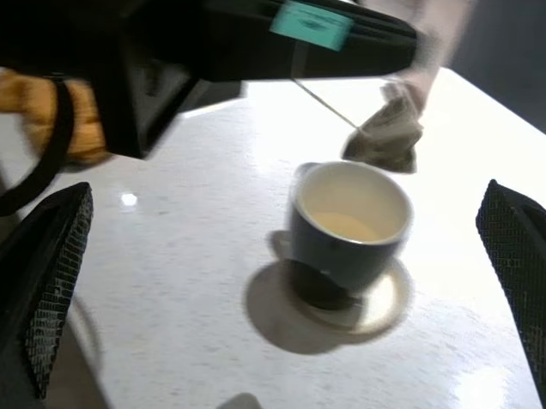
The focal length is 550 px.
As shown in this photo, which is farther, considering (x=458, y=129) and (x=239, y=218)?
(x=458, y=129)

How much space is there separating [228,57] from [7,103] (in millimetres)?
466

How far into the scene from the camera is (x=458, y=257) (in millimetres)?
520

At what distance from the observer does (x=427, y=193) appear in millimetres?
591

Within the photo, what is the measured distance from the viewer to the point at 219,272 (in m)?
0.478

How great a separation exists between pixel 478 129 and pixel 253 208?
0.319 m

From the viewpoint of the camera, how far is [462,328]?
46.2 cm

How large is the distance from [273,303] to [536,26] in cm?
149.6

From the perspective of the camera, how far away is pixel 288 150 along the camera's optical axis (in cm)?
62.0

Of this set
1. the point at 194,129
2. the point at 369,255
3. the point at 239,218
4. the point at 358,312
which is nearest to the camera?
the point at 369,255

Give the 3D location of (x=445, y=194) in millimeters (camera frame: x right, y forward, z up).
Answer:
(179, 590, 10)

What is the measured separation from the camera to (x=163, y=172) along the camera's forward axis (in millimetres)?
561

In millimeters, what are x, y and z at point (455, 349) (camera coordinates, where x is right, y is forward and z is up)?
(144, 446, -116)

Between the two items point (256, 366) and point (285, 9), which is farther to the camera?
point (256, 366)

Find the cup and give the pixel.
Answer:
(350, 235)

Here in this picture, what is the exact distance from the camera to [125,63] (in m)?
0.167

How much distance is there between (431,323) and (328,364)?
0.325ft

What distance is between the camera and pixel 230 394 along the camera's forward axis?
0.395 m
